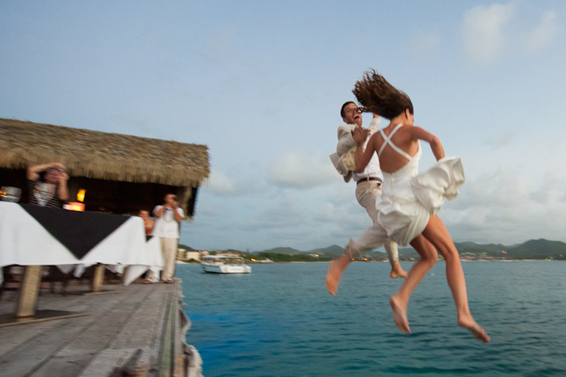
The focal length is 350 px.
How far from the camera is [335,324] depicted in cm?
1275

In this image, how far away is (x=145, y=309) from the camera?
460 cm

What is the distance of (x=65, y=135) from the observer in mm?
9407

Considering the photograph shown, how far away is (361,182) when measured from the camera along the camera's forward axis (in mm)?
2073

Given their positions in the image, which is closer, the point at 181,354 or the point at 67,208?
the point at 181,354

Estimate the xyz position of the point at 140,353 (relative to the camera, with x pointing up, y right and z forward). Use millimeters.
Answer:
(-999, -858, 2134)

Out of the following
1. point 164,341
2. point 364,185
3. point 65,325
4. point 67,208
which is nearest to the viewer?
point 364,185

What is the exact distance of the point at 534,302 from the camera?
66.6 feet

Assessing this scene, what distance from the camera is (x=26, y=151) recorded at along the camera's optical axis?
7911mm

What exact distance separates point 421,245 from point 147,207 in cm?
1048

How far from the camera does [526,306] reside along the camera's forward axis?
60.7ft

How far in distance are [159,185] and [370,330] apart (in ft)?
26.9

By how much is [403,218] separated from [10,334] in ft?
11.1

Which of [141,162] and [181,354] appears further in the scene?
[141,162]

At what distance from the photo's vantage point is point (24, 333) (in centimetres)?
306

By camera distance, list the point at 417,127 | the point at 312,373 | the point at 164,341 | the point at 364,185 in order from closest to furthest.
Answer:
the point at 417,127
the point at 364,185
the point at 164,341
the point at 312,373

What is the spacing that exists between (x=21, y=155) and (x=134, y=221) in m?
4.79

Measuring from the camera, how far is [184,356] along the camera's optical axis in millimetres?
3150

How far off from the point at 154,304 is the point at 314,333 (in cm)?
724

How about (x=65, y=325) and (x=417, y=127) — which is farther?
(x=65, y=325)

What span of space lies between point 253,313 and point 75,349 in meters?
14.5

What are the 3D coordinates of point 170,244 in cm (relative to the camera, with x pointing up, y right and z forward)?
(-140, -276, 888)

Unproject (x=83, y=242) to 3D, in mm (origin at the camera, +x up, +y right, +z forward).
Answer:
(-581, -2094, 3842)
